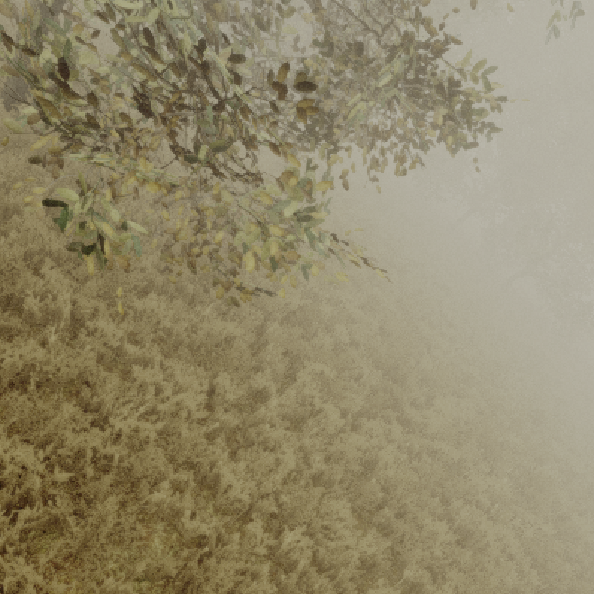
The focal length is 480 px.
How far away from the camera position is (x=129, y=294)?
6.60 m

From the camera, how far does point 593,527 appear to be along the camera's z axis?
32.8ft

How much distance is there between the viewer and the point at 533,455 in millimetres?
11146

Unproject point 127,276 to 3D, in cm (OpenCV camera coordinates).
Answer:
(-239, -23, 710)

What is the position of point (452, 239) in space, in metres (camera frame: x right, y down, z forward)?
(9.71, -3.38, 29.65)

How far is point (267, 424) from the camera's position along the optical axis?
20.0 ft

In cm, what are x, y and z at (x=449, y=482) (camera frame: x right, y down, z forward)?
(259, 315, 756)

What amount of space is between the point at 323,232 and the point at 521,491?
7836 millimetres

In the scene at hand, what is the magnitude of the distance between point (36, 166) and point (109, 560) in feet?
20.3

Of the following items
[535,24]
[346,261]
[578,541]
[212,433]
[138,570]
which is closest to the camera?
[138,570]

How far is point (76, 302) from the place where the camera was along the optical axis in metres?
6.06

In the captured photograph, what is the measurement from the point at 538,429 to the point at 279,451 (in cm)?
1027

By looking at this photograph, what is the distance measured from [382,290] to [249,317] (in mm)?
7115

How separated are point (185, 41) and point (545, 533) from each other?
906 centimetres

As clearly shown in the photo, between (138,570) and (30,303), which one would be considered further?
(30,303)

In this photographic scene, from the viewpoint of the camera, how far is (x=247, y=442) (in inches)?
238

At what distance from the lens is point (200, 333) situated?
6.98 m

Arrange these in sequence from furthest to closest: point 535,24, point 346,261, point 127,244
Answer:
point 535,24 > point 346,261 > point 127,244

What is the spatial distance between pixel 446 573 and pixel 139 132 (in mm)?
6291

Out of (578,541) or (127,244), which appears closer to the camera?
(127,244)

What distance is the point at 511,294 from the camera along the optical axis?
29.2 m

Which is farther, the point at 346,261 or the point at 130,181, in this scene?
the point at 346,261

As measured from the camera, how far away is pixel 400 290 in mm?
15654
